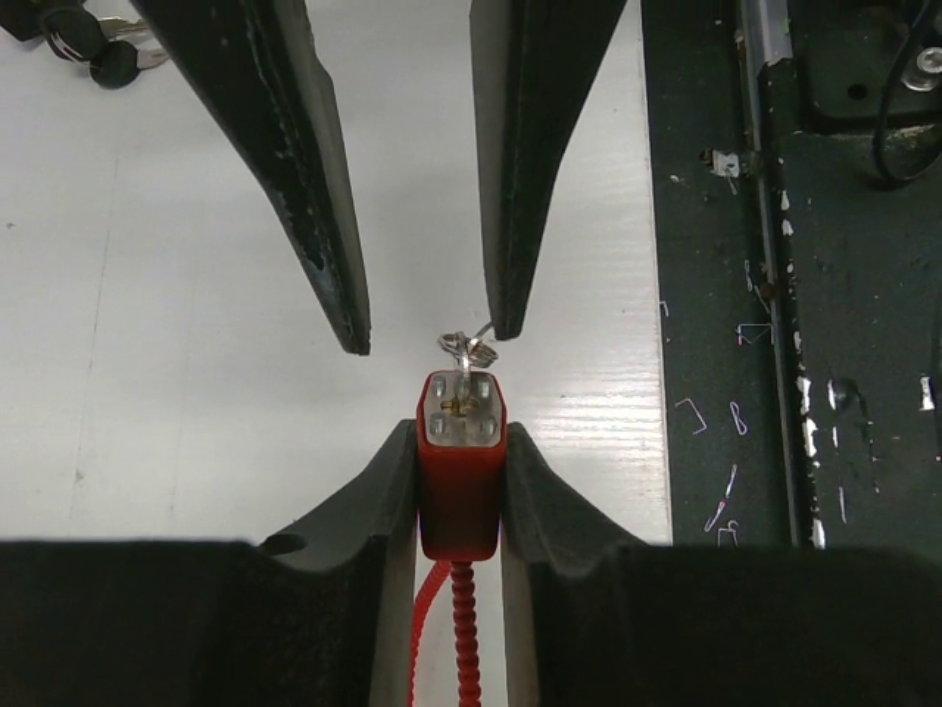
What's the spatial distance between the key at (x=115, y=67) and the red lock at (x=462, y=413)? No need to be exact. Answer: 27cm
